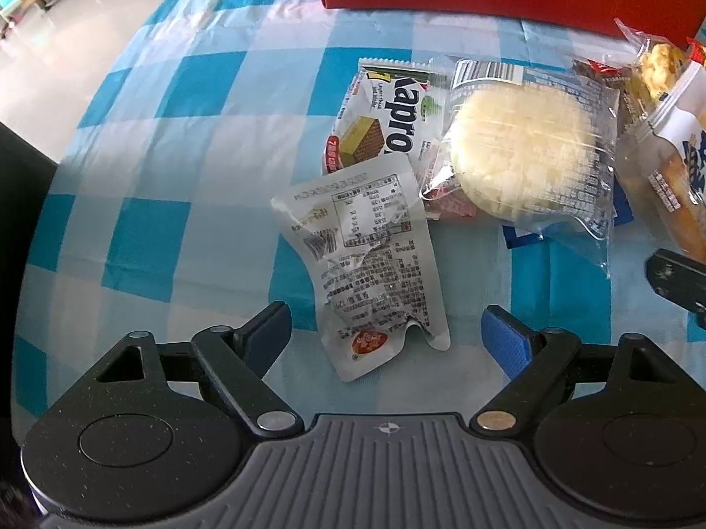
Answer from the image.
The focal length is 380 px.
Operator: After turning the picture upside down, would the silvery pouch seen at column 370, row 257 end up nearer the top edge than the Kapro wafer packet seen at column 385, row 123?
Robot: yes
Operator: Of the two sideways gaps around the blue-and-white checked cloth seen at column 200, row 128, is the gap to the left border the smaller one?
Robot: yes
